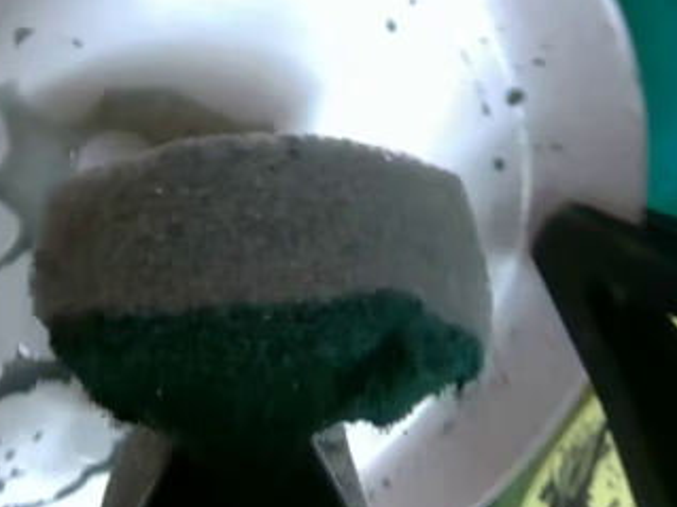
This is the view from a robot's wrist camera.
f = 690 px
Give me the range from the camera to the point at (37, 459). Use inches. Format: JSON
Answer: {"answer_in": 6.0}
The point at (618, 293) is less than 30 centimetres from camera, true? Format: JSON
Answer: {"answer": true}
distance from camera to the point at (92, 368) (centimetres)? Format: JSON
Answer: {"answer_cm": 7.0}
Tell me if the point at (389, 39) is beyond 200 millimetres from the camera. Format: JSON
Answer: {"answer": false}
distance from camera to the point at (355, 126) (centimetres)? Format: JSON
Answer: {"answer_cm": 14.1}
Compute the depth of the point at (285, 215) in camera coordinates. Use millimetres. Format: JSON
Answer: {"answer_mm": 73}
